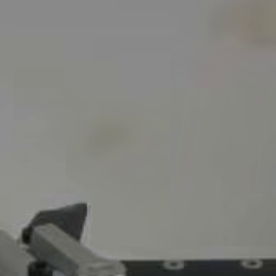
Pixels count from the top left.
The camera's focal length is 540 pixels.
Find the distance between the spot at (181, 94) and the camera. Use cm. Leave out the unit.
68.1
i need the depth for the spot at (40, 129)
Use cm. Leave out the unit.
68.8
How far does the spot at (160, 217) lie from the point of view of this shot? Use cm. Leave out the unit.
70.7
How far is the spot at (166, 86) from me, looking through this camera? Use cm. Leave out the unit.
68.0
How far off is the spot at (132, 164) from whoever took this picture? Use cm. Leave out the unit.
69.6
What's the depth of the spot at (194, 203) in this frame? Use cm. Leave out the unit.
70.4
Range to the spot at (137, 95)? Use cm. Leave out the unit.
68.2
